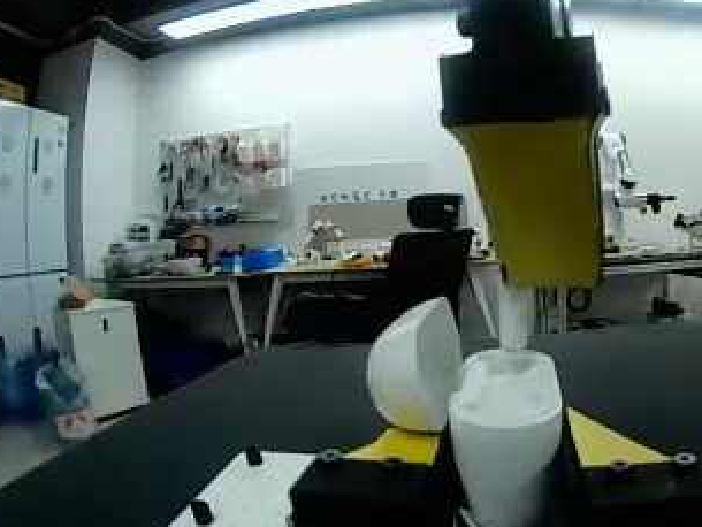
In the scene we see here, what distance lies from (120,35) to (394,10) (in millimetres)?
2283

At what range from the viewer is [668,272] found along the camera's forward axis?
8.556 feet

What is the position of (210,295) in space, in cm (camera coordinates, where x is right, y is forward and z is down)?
(-101.3, 336.1, 23.0)

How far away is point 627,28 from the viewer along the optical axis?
261.2 cm

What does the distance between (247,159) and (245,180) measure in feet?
0.477

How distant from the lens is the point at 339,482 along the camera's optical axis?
75mm

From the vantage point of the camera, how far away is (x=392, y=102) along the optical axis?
3.120 m

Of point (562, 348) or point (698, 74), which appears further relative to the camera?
point (698, 74)

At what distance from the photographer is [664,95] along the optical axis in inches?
100.51

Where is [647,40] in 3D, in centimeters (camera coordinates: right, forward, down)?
(191.0, 257.2, -154.0)

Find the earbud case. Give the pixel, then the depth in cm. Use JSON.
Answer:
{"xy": [505, 463], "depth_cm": 8.5}

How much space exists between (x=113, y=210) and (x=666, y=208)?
388.6 cm

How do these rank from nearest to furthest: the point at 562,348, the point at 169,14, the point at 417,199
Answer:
the point at 562,348
the point at 417,199
the point at 169,14

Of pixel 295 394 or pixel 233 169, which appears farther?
pixel 233 169

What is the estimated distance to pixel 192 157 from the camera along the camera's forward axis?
3563mm

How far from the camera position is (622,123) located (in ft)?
8.678

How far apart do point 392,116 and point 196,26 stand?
1.656 metres

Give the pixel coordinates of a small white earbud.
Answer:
[521,321]

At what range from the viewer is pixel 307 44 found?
3.305 meters
